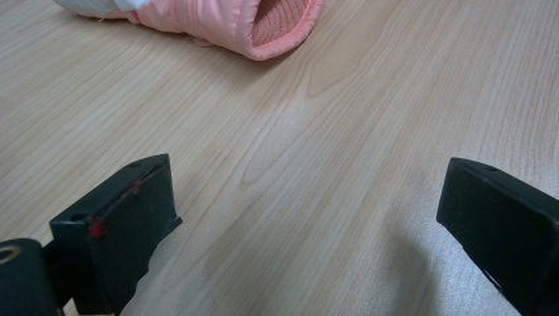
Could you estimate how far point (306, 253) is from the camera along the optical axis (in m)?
0.108

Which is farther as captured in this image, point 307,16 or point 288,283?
point 307,16

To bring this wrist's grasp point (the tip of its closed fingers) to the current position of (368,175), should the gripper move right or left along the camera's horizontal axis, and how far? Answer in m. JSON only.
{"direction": "right", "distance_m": 0.028}

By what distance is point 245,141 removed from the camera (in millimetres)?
138

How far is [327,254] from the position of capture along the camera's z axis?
10.7cm

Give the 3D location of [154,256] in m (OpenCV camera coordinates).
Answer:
(-0.049, 0.039, 0.113)

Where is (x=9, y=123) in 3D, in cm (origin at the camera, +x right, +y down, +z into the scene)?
(-15.4, -2.0, 16.2)

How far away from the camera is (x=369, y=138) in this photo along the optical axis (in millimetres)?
133

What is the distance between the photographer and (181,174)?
0.132 meters

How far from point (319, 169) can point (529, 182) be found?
84mm

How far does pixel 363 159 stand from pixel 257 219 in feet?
0.174

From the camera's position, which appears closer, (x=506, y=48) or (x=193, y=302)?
(x=193, y=302)

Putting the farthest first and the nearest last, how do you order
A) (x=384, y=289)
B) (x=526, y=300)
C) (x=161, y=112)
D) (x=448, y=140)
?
(x=161, y=112) > (x=448, y=140) > (x=384, y=289) > (x=526, y=300)

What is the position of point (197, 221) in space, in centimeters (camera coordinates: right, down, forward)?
(-3.4, 2.6, 11.9)

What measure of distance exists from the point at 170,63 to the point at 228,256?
0.125m

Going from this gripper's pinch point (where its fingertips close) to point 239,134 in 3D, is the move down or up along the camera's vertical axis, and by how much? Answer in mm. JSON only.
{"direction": "up", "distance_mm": 19}

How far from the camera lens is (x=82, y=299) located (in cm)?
6.2

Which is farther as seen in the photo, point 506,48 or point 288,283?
point 506,48

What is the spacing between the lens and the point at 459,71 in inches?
5.89

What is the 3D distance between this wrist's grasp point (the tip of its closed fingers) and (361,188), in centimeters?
2.6

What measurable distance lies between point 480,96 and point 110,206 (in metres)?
0.161

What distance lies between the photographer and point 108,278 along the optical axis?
0.063 meters

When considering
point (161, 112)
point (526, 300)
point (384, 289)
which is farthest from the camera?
point (161, 112)

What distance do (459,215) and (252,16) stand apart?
11.8cm

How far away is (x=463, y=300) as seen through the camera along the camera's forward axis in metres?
0.095

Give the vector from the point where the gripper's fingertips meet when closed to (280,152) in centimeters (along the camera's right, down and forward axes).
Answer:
(-0.9, -1.0, 2.0)

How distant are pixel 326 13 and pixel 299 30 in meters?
0.034
